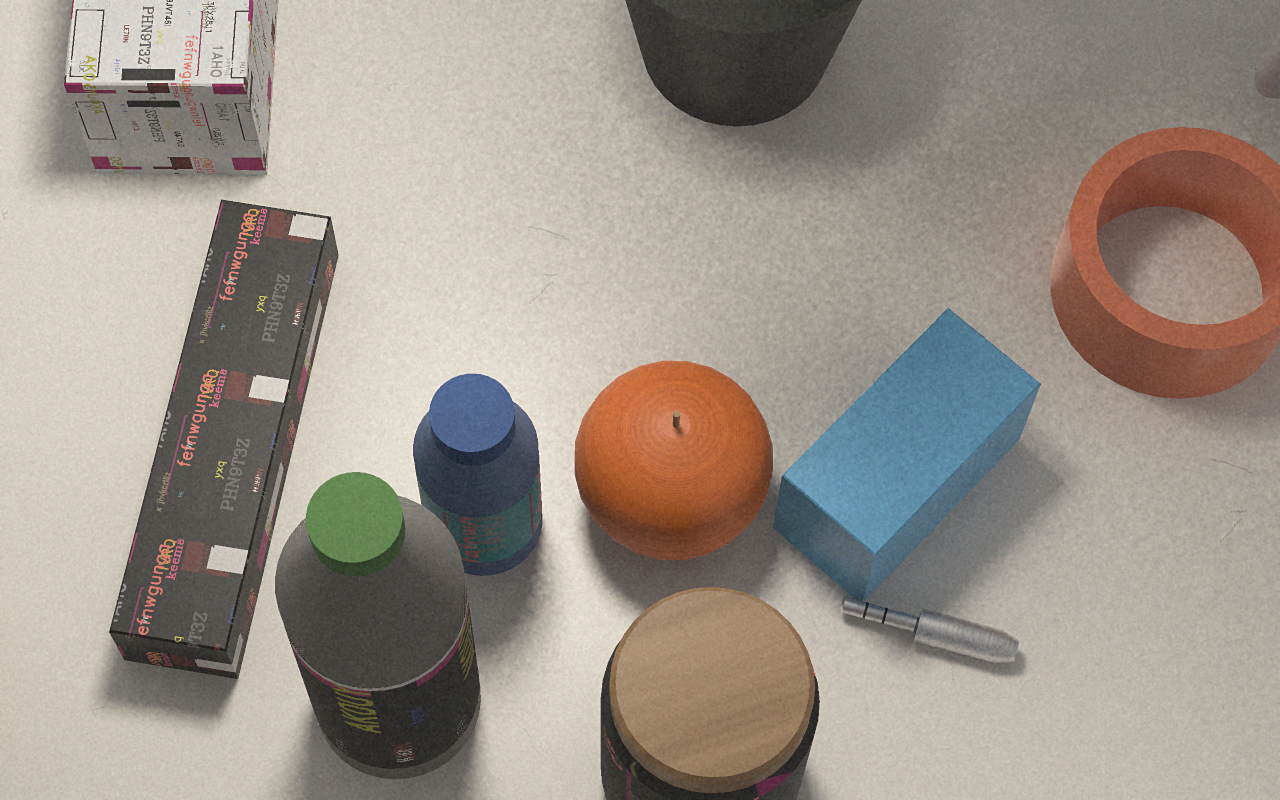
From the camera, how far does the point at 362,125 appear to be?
1.09 m

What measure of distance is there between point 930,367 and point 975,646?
107mm

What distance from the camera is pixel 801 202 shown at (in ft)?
3.53

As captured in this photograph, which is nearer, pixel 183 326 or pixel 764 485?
pixel 764 485

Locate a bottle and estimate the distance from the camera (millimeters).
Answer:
[380,627], 841 millimeters

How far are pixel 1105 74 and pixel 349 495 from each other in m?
0.44

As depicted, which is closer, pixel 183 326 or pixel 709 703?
pixel 709 703

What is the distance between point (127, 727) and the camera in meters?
0.98

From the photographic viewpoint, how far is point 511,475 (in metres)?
0.94

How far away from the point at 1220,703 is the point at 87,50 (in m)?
0.50

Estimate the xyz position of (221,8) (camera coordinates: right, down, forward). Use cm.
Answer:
(-16.4, -15.3, 102.4)

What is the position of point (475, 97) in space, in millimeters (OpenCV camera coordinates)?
(-69, -126, 1094)

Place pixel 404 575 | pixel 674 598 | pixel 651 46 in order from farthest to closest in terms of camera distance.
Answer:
pixel 651 46
pixel 674 598
pixel 404 575

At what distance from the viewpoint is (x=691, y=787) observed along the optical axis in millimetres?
873

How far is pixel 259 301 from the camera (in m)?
1.02

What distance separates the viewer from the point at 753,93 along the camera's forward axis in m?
1.05

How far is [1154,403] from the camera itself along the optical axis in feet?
3.42

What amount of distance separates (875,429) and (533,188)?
0.632 ft
